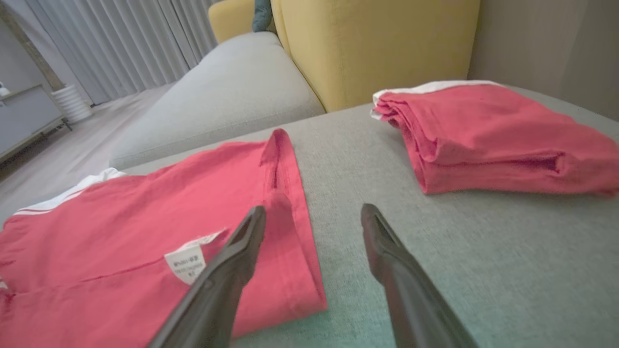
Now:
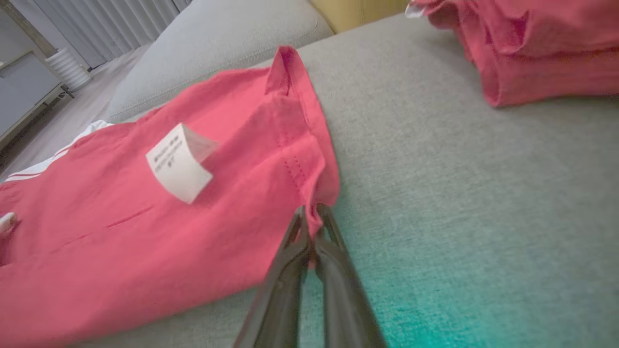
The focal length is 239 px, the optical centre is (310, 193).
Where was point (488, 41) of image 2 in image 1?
[417, 150]
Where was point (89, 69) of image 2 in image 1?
[92, 105]
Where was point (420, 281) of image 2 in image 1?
[359, 322]
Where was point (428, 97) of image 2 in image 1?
[380, 181]
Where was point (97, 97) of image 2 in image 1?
[96, 133]
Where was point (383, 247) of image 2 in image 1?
[336, 296]
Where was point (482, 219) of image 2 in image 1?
hidden
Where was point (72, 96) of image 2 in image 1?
[70, 129]
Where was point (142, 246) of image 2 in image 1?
[149, 286]
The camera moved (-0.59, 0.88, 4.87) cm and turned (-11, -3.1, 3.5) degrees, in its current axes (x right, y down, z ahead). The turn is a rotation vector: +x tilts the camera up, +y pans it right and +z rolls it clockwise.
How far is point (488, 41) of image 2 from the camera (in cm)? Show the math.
Match in image 1: (417, 150)
Lens distortion: too large to triangulate
Depth by eye ~ 12.9 cm
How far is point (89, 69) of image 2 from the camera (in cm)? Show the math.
Match in image 1: (92, 105)
Lens distortion: too large to triangulate
Depth by eye ~ 311.6 cm
